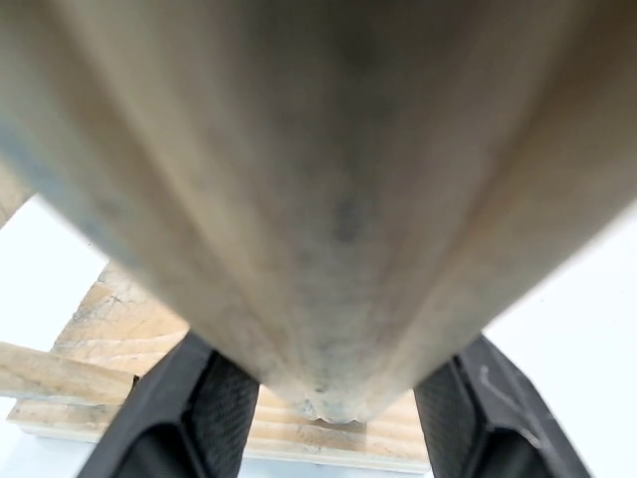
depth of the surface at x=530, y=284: 0.064 m
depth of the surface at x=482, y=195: 0.055 m
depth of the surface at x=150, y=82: 0.045 m
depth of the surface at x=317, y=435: 0.132 m
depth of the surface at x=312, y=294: 0.070 m
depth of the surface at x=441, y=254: 0.063 m
